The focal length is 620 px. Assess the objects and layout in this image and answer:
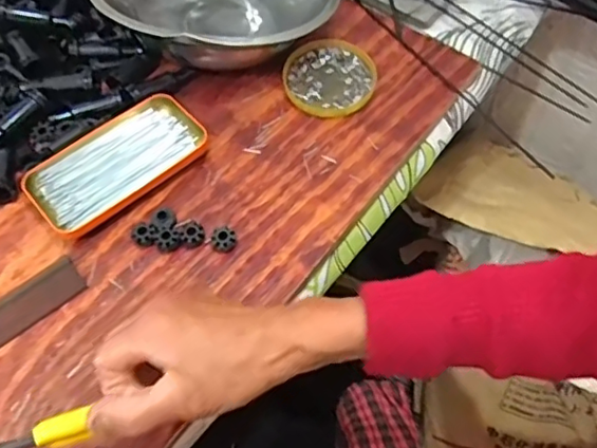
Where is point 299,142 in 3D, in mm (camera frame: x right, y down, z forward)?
(1, -72, 548)

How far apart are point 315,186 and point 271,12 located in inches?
8.84

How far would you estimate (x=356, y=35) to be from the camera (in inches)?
24.72

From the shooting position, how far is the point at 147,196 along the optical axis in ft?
1.703

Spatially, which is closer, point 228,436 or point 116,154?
point 116,154

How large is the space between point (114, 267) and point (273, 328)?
0.187 m

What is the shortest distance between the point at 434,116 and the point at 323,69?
0.114 m

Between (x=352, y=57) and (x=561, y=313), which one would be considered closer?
(x=561, y=313)

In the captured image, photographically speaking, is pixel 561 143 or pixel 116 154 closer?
pixel 116 154

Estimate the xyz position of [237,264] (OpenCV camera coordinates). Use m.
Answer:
(-0.048, 0.032, 0.487)

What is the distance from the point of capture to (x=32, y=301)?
463 mm

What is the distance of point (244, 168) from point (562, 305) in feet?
0.979

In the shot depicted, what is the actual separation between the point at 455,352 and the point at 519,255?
16.35 inches

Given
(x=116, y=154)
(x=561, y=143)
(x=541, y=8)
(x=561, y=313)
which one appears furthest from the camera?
(x=561, y=143)

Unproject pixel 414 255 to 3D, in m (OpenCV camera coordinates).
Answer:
(0.194, 0.052, 1.028)

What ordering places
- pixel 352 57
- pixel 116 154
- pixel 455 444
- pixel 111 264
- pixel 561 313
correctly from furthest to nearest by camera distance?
1. pixel 455 444
2. pixel 352 57
3. pixel 116 154
4. pixel 111 264
5. pixel 561 313

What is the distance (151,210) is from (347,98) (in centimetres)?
20.3

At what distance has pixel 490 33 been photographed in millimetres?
623

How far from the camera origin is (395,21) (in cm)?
62.4

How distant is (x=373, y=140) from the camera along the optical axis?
0.548 meters

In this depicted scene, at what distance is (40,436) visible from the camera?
0.346 meters

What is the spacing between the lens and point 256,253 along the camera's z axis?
490 millimetres

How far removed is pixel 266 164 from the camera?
1.763 ft
